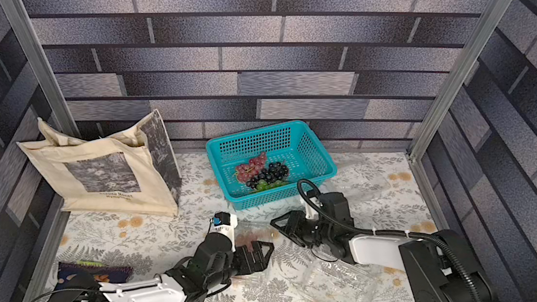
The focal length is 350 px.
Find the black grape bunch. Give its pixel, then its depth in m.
(274, 171), 1.128 m
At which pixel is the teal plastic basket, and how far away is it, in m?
(253, 167), 1.147 m
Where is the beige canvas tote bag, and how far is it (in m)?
(136, 170), 0.948 m
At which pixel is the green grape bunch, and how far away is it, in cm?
(262, 185), 108.3 cm
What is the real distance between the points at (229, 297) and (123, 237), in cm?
35.8
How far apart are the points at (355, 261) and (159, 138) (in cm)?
58.0
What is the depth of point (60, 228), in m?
1.077
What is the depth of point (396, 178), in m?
1.161
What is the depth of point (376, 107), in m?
1.150
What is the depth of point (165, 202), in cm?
103.7
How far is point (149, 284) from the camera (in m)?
0.579
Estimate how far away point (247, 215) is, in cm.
107.2
